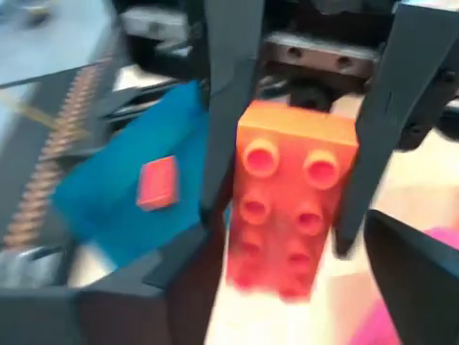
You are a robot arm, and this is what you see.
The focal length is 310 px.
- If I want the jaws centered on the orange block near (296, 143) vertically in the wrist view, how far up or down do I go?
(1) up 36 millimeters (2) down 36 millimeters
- 1
